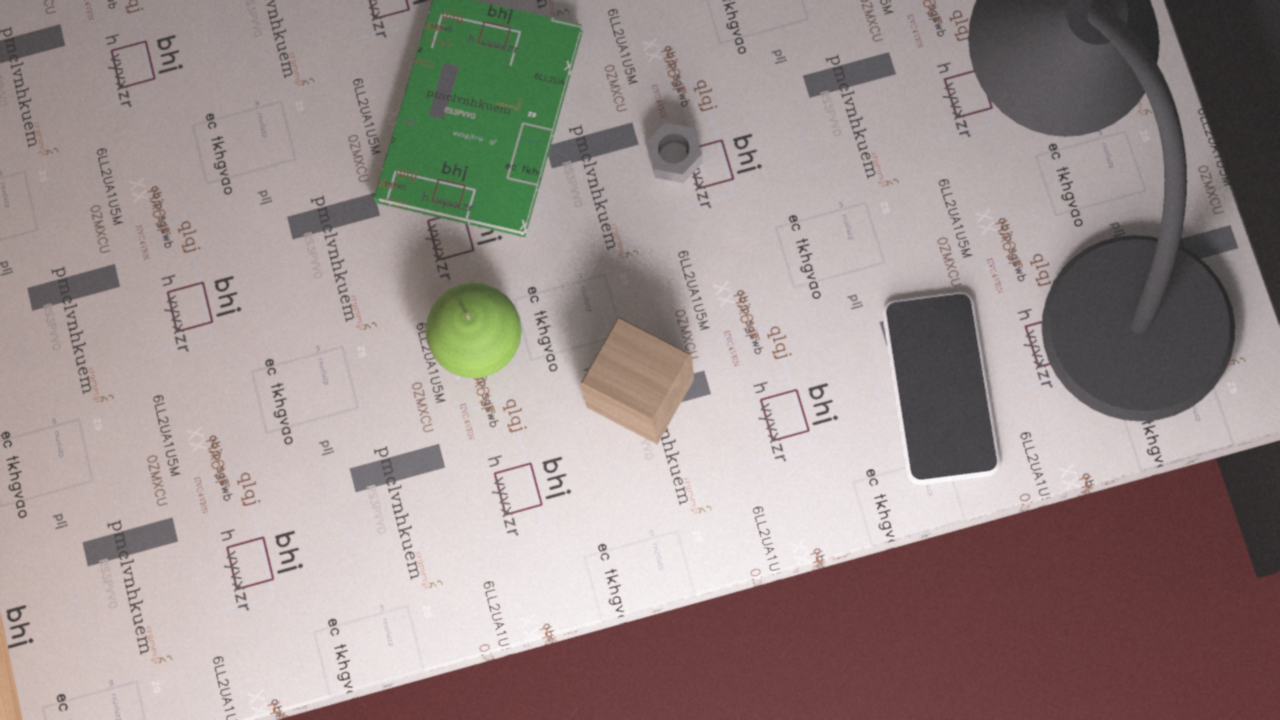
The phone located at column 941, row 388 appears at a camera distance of 191 cm.
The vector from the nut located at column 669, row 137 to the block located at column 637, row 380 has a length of 22 cm.
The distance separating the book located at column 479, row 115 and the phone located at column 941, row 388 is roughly 41 cm.
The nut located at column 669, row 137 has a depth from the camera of 197 cm.
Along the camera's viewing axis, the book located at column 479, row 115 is 198 cm out.
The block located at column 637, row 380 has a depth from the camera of 186 cm.
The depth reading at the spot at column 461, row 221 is 197 cm.
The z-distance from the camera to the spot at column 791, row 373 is 193 cm.
